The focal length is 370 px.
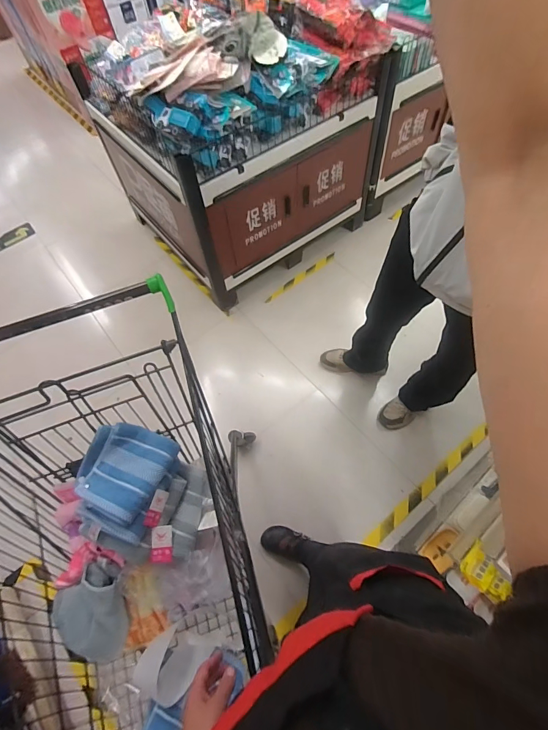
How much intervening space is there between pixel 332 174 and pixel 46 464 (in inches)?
61.85

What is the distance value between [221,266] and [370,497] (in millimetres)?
1130

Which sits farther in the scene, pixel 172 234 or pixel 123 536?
pixel 172 234

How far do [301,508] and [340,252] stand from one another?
1341mm

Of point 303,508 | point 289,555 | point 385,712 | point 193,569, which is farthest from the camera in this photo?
point 303,508

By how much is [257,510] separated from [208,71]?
1490 millimetres

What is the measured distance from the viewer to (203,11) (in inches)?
59.24

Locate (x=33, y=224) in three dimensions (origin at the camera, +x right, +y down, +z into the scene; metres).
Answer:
(-1.514, -0.887, 2.316)

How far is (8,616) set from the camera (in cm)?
113.1

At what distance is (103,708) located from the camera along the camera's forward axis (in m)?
0.758

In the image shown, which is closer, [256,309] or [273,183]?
[273,183]

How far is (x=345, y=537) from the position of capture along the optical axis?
4.367 ft

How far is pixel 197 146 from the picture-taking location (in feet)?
4.037

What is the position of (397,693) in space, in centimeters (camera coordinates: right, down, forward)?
(6.2, 16.4, 18.3)

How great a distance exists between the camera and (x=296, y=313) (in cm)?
195.8

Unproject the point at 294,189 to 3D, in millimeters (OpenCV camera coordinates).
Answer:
(89, -759, 1596)

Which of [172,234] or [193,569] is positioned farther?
[172,234]

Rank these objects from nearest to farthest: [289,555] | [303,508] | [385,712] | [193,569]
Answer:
[385,712] → [193,569] → [289,555] → [303,508]

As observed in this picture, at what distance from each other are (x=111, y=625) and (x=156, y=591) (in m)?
0.094

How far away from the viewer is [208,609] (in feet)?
2.875

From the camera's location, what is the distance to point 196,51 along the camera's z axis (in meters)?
1.194

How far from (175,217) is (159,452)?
1.191m

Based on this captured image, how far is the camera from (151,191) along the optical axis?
1.651 metres
